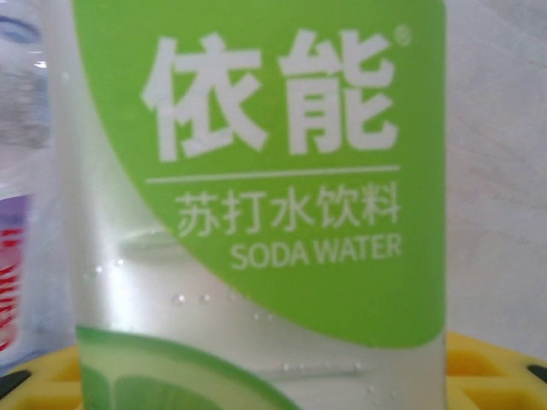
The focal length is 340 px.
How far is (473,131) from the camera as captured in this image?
136 mm

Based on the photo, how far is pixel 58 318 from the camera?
0.169m

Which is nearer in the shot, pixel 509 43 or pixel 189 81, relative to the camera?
pixel 189 81

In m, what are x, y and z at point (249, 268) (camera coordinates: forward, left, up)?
(0.051, 0.003, -0.009)

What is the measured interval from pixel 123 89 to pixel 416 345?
6.0 centimetres

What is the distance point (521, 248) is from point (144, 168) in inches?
5.60

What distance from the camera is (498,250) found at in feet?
0.428

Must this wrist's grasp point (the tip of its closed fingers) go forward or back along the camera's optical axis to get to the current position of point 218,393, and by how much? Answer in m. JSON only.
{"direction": "back", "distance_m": 0.043}

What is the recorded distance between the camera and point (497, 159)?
133mm

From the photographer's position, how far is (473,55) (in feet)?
0.454

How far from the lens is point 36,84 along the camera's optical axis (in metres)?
0.186

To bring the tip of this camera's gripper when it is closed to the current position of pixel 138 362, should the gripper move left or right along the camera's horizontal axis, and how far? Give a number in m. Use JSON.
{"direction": "left", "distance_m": 0.021}

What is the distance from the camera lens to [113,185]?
51mm

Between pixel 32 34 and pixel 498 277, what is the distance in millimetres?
263

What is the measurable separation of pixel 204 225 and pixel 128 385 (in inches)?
1.04

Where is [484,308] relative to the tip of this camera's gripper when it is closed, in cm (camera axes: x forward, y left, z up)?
(3.7, -8.2, -0.5)

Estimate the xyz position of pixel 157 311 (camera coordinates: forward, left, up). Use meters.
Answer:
(0.051, 0.017, -0.016)

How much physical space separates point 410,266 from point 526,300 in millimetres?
110

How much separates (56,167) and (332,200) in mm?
178

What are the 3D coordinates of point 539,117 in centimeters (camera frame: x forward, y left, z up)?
(13.1, -10.7, 3.5)

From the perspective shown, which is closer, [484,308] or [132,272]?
[132,272]

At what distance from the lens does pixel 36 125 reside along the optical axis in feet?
0.602

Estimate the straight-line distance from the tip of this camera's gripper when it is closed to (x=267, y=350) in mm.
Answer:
45

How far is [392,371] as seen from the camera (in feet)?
0.166

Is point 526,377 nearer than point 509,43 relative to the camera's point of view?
Yes
